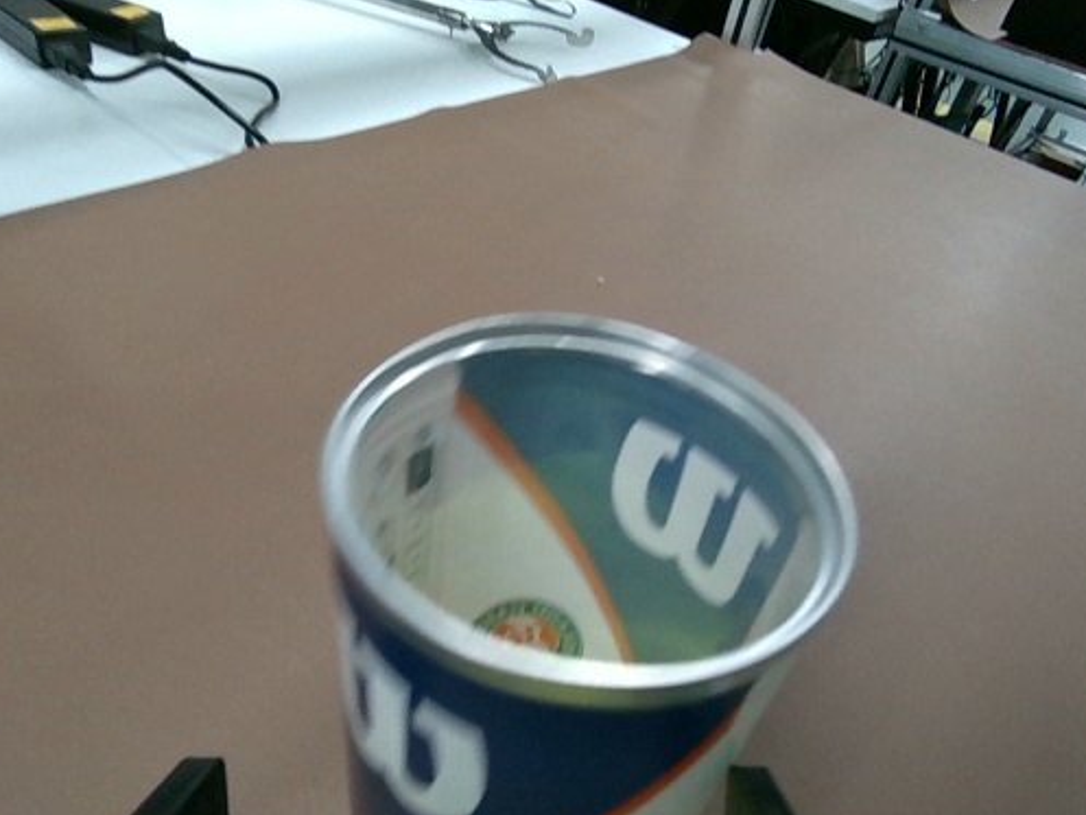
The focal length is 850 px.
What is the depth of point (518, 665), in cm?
10.2
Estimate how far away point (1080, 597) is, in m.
0.441
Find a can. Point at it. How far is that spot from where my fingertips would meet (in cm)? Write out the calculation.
Where the fingertips would meet: pixel (478, 814), depth ≈ 16.4 cm
Can: pixel (595, 529), depth ≈ 17.2 cm
Forward = object depth − fingertip depth = 17.2 − 16.4 = 0.8 cm
Right of the fingertips ≈ 2.3 cm
Down from the fingertips ≈ -5.5 cm
Straight-line distance = √(forward² + right² + down²) = √(0.8² + 2.3² + (-5.5)²) = 6.0 cm
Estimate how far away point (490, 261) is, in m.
0.584
